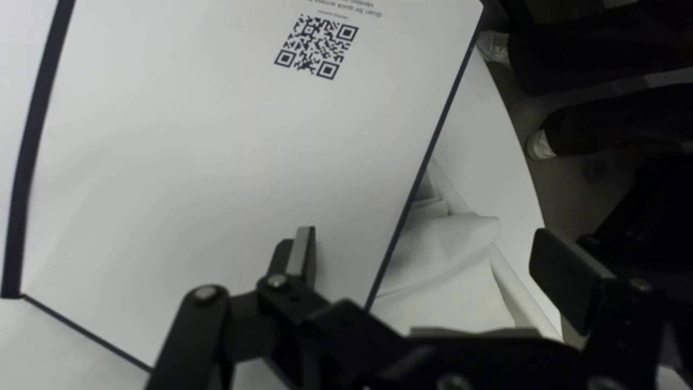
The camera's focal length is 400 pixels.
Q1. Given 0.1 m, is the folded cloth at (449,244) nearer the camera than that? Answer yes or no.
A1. no

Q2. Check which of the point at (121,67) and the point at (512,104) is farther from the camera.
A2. the point at (512,104)

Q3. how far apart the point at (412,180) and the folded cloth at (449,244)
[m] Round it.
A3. 0.07 m

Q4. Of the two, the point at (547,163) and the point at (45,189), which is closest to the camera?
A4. the point at (45,189)

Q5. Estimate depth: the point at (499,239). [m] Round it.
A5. 0.30 m

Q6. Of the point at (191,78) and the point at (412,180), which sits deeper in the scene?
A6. the point at (191,78)

